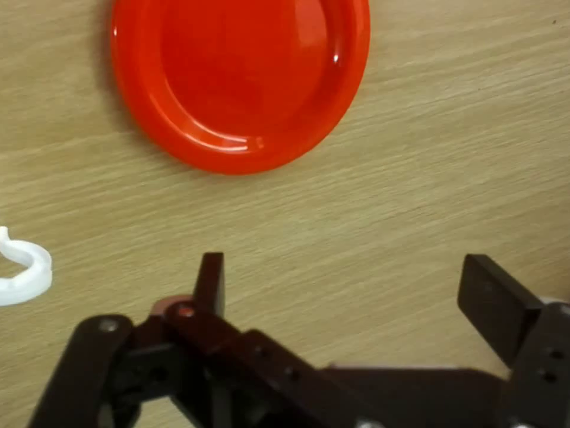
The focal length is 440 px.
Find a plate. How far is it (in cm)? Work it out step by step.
Location: (240, 71)
Opposite edges: (117, 87), (358, 87)
Apparent size = 358 - 117 = 241 px
Actual size ≈ 13.2 cm
Distance = focal length · actual size / apparent size = 440 · 13.2 / 241 = 24.1 cm
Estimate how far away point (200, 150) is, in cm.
23.8
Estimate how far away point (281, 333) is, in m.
0.331
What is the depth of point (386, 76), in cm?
26.4
